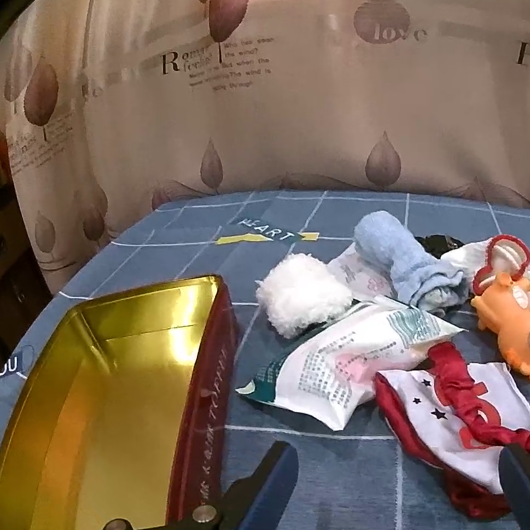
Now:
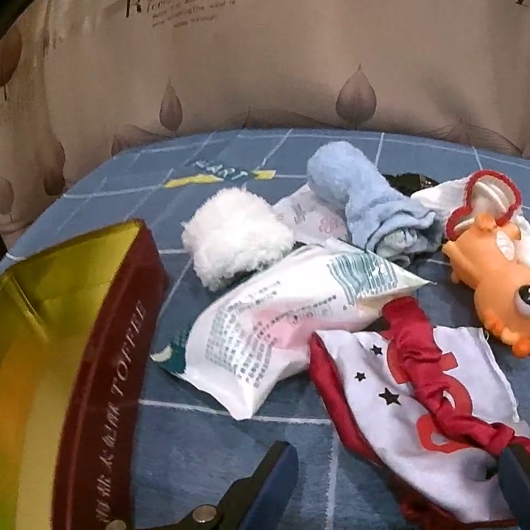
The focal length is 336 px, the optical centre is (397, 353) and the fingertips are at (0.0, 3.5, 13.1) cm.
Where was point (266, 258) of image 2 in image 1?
[333, 313]
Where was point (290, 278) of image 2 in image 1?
[361, 329]
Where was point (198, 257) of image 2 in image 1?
[273, 310]
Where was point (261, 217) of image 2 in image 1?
[326, 279]
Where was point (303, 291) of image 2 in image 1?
[372, 338]
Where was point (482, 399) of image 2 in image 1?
[508, 415]
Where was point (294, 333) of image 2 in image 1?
[364, 372]
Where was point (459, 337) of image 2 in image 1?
[488, 370]
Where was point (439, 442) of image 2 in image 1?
[476, 446]
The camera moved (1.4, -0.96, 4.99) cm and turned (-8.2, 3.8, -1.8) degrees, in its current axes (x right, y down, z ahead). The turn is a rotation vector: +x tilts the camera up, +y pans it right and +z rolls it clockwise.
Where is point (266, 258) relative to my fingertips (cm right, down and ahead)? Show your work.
Same point in image 1: (333, 313)
Lens distortion: too large to triangulate
Depth ≈ 16.6 cm
Right of the camera ≈ -7.0 cm
Down from the camera ≈ -5.1 cm
From the fingertips = (right, down, depth) - fingertips = (-7.0, -5.1, 16.6) - (0.0, 3.5, 13.1) = (-7.0, -8.6, 3.5) cm
Between the fingers? no
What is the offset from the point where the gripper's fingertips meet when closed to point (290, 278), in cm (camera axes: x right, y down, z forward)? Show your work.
Same point in image 1: (361, 329)
Lens distortion: too large to triangulate
Depth ≈ 13.7 cm
Right of the camera ≈ -4.6 cm
Down from the camera ≈ -3.2 cm
From the fingertips = (right, down, depth) - fingertips = (-4.6, -3.2, 13.7) - (0.0, 3.5, 13.1) = (-4.6, -6.7, 0.6) cm
Between the fingers? no
